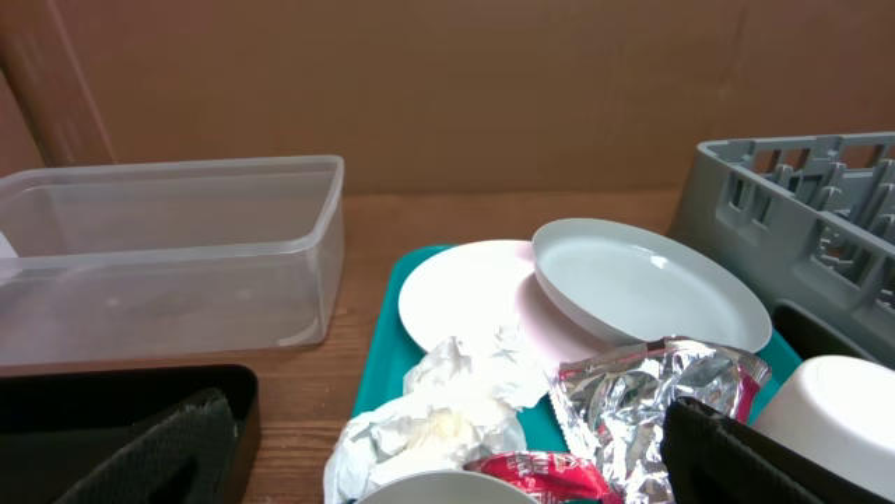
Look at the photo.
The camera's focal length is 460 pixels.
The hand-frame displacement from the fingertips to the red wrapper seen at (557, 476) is 57mm to the right, 137mm down and 91mm forward.
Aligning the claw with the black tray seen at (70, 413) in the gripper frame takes 243mm to the left and 147mm down.
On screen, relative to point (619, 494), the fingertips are higher.
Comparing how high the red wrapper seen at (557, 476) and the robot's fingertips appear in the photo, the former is lower.
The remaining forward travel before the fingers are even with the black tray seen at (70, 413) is 142mm.
